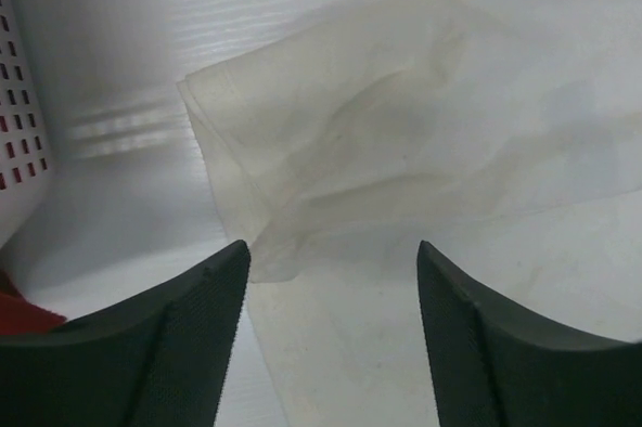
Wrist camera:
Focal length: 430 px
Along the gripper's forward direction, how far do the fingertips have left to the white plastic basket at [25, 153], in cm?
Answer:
4.7
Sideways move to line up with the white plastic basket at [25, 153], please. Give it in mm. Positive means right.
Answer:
-133
